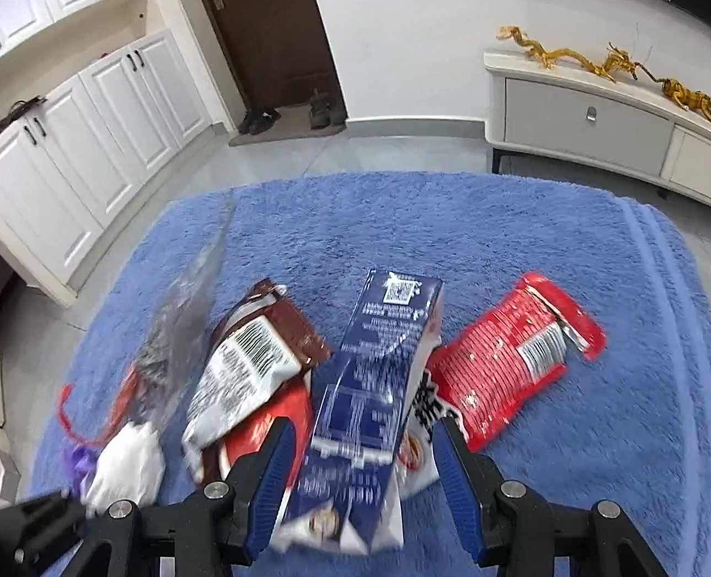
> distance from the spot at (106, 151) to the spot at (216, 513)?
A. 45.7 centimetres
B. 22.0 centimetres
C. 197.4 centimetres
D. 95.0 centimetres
C
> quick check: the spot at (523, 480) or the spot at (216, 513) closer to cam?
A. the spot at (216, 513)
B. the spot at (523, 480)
A
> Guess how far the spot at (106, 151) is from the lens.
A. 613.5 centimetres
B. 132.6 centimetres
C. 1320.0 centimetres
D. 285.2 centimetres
B
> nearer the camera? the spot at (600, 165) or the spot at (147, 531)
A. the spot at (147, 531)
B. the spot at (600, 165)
A
